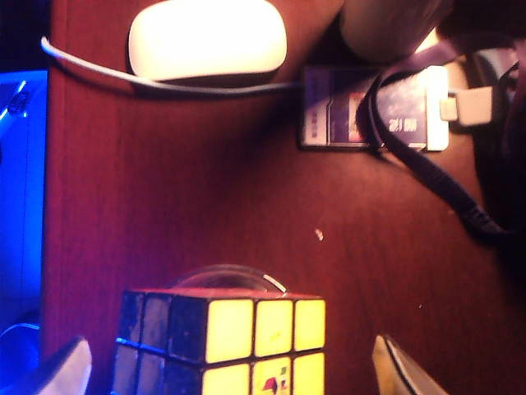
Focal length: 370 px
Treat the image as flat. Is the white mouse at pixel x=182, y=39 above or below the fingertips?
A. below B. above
B.
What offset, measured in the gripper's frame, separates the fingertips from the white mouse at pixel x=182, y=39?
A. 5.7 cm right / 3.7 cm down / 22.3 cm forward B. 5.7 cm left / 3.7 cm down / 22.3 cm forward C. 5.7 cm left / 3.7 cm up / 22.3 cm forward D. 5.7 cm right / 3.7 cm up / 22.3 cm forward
C.
